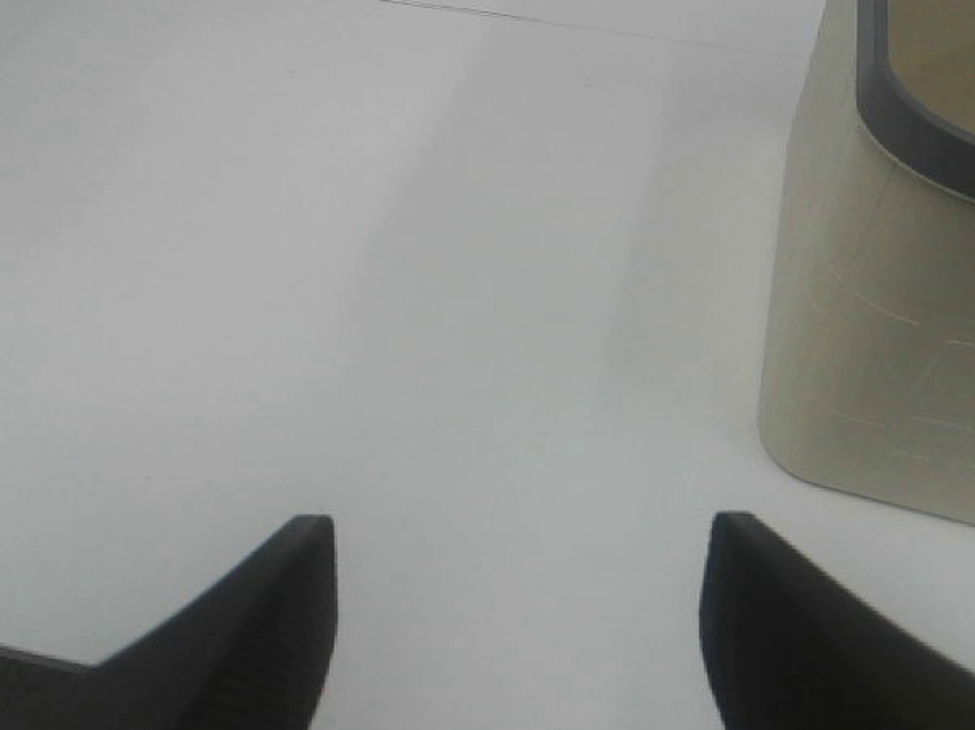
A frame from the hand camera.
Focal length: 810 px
1. Must the jaws be moved left so they line up with the beige bin at x=909, y=325?
A. Yes
B. No
B.
2. How much further along its pointing direction must the tool tip go to reach the level of the beige bin at x=909, y=325?
A. 0.34 m
B. 0.19 m
B.
